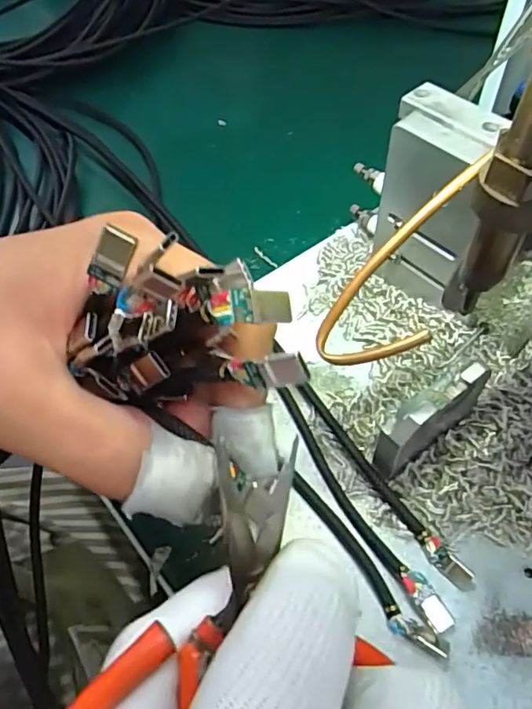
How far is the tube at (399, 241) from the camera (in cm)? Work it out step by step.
Opposite edges: (493, 151), (319, 355)
Physical size ≈ 8.4 cm
Apparent size = sqrt((493 - 319)^2 + (355 - 151)^2) = 268 px
Focal length ≈ 550 px
Distance = focal length * physical size / apparent size = 550 * 8.4 / 268 = 17.2 cm
